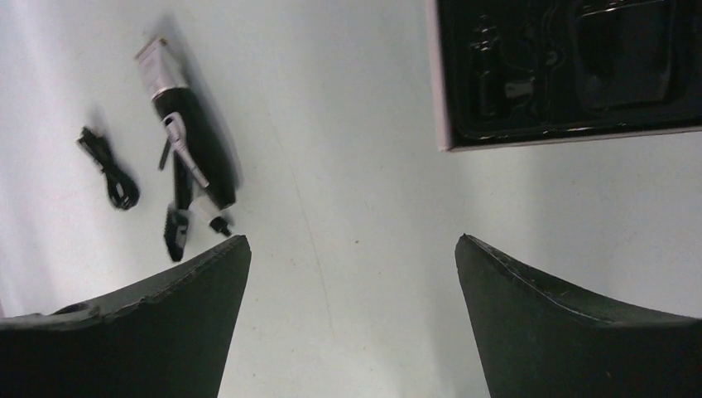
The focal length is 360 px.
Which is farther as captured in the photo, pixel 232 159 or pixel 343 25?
pixel 232 159

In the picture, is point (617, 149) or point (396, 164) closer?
point (617, 149)

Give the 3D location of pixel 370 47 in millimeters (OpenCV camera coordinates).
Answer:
(14, -127, 295)

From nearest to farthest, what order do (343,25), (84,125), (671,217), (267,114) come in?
(671,217) < (343,25) < (267,114) < (84,125)

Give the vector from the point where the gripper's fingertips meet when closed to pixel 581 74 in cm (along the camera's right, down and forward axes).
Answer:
(13.0, -8.9, 5.1)

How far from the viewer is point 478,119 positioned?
8.97 inches

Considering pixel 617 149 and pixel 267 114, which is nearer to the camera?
pixel 617 149

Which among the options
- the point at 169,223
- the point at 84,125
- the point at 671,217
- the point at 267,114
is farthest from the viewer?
the point at 84,125

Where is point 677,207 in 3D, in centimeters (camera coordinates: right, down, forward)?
(22.0, 0.5, 23.9)

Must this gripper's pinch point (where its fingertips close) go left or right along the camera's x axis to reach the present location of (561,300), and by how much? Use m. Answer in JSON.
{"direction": "right", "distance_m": 0.048}

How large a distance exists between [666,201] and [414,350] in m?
0.23

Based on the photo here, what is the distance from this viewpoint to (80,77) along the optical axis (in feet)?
1.42

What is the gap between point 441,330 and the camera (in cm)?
32.2

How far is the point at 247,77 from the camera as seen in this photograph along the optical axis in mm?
345

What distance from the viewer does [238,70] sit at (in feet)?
1.14

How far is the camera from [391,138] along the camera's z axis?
0.30 metres

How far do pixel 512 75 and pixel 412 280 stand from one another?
18.9cm

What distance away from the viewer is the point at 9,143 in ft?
1.71

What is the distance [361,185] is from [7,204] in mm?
601

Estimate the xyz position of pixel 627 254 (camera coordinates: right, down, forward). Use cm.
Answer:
(19.9, 3.9, 25.5)

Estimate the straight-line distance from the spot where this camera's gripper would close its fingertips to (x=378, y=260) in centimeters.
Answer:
18.8

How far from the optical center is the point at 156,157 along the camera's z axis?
41.3 cm

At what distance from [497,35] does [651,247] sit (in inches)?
7.30

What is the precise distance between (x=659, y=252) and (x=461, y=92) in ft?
0.59

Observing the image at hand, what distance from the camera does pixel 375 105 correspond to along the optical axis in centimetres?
30.3

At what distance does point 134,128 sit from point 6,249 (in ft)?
1.31

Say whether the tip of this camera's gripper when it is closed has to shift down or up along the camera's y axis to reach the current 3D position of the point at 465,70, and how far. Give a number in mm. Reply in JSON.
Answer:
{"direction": "up", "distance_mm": 100}
